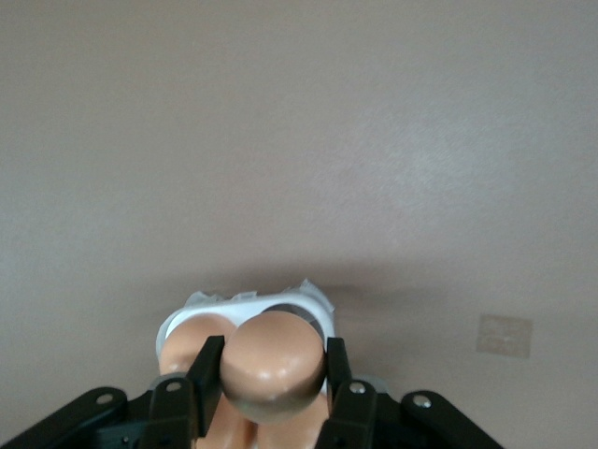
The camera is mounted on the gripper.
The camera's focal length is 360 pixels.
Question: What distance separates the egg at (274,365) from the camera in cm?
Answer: 13 cm

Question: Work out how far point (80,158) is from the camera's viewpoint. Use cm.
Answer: 26 cm

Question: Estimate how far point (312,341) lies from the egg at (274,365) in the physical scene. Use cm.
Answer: 2 cm

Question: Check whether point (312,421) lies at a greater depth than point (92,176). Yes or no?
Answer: no

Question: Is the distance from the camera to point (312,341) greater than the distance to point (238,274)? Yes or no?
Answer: no

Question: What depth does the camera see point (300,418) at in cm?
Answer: 17 cm

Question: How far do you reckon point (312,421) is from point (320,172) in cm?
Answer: 14 cm

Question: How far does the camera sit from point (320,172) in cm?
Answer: 23 cm

